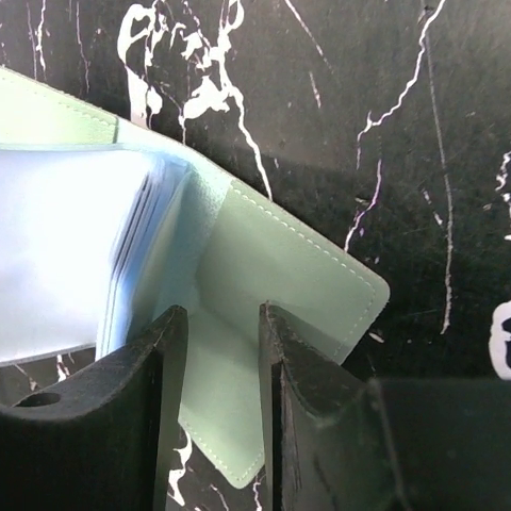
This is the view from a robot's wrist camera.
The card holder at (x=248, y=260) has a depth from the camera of 15.1cm.
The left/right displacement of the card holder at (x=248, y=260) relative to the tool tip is 0.9cm right.
